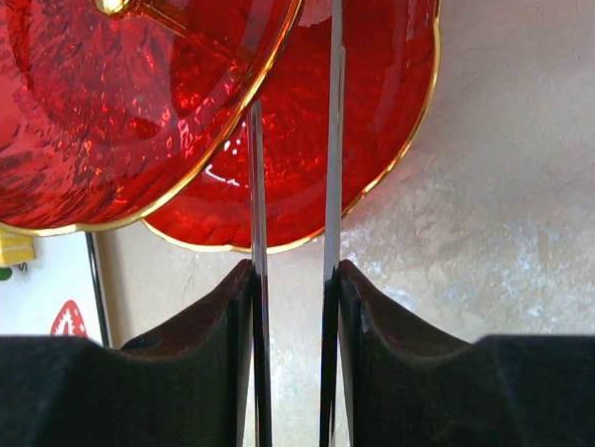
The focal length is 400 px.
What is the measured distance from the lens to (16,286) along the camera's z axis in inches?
14.11

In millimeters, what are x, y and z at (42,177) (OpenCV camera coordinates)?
(-97, -18, 150)

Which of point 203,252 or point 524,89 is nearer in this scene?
point 524,89

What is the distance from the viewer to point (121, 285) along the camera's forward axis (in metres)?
0.318

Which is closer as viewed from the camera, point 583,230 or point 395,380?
point 395,380

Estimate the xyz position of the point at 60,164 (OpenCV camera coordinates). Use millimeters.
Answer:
(-92, -23, 152)

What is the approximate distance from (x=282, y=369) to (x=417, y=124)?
0.605ft

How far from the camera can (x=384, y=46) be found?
0.723 ft

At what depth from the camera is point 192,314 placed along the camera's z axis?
93mm

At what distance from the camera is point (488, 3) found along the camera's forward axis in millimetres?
209

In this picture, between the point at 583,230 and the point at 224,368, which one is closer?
the point at 224,368

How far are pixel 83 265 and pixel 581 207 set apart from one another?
35.0 cm

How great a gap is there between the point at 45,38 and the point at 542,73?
0.238m

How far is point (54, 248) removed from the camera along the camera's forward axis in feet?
1.102

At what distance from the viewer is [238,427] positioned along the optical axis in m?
0.105

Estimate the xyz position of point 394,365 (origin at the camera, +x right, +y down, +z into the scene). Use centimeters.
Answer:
(1.5, 2.3, 6.2)

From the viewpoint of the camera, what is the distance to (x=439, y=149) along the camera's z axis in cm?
22.4

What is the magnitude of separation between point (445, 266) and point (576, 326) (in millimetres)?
73

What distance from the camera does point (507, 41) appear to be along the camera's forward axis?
0.208m

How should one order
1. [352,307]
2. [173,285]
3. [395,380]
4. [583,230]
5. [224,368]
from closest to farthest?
1. [395,380]
2. [224,368]
3. [352,307]
4. [583,230]
5. [173,285]

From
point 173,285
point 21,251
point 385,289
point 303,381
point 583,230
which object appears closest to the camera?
point 583,230

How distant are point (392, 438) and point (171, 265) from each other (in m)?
0.256

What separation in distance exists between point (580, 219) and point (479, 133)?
6.9cm
